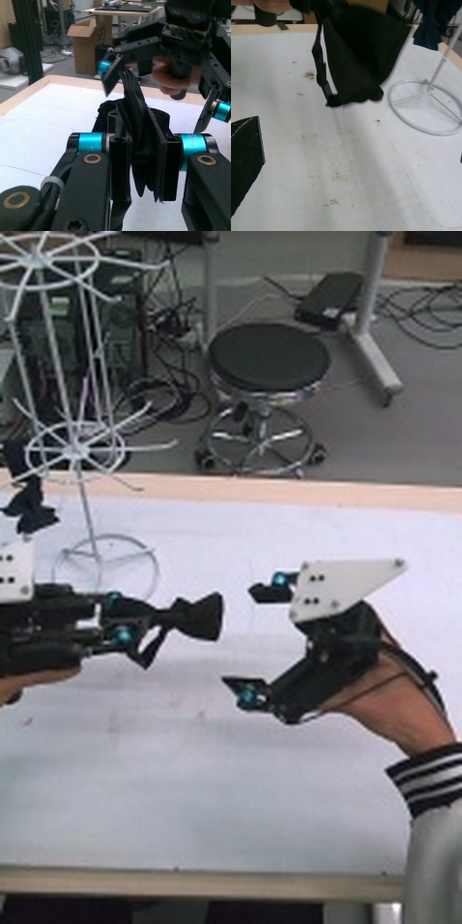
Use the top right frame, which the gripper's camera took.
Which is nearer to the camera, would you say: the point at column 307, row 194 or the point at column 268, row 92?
The point at column 307, row 194, it seems.
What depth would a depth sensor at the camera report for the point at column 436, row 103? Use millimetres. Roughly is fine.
Close to 382 millimetres.
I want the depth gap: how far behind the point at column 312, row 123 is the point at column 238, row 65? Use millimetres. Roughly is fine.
Around 75 millimetres deeper.
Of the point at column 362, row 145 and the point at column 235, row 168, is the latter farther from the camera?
no
